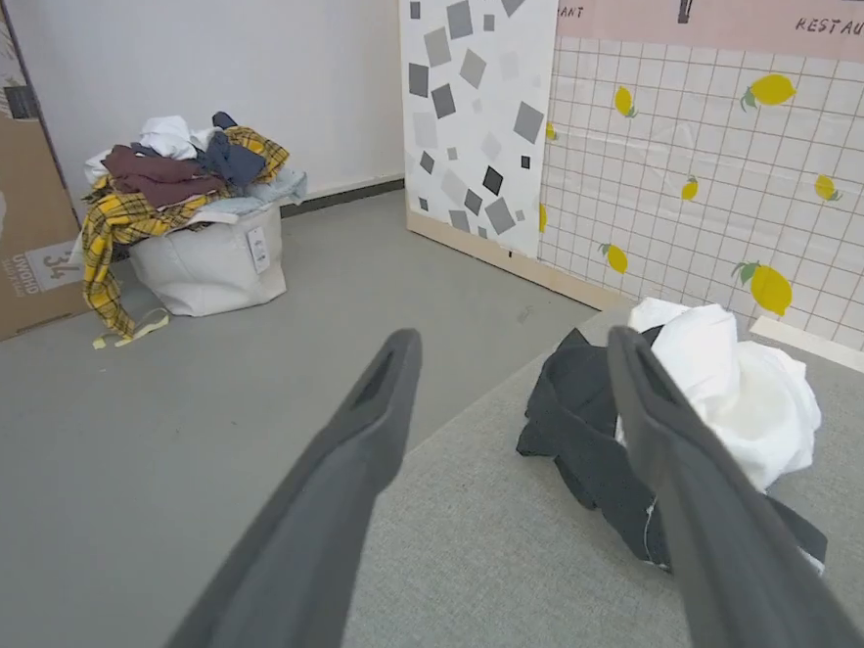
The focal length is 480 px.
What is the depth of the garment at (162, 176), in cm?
98.8
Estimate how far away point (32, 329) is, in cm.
112.5
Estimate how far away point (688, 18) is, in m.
0.884
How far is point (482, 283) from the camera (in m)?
1.404
